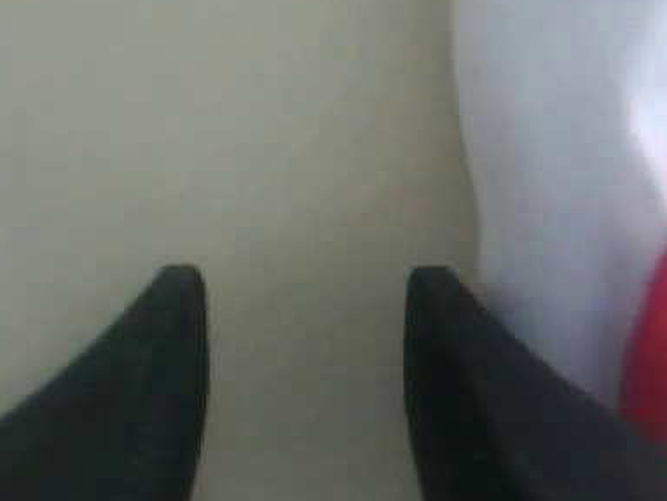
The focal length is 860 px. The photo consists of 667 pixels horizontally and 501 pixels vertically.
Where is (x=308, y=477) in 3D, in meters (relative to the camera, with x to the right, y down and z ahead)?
(-0.004, 0.034, 0.136)

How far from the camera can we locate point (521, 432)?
0.273 feet

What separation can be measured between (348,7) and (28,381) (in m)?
0.07

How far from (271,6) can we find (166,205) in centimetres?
3.5

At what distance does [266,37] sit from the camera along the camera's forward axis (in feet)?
0.43

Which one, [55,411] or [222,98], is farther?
[222,98]

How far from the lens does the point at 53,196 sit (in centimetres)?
12.7

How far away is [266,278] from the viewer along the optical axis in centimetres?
13.3

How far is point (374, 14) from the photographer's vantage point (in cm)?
13.5

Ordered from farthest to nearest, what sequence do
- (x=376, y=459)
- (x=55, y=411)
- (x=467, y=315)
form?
(x=376, y=459)
(x=467, y=315)
(x=55, y=411)

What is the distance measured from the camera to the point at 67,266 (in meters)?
0.13

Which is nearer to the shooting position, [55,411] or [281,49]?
[55,411]

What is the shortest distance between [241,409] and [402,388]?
0.99 inches

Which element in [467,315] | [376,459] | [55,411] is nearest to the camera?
[55,411]

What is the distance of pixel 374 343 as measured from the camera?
0.450ft

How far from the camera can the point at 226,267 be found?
132mm

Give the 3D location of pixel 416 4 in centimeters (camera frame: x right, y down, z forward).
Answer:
(1.3, -4.0, 13.6)

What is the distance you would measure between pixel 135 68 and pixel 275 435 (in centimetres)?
6.0

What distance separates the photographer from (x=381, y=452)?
13.8cm

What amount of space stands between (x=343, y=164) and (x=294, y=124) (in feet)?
0.03

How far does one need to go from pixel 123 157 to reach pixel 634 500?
0.09 m

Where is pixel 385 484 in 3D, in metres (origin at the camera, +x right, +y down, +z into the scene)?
(0.008, 0.036, 0.138)

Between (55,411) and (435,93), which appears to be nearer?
(55,411)
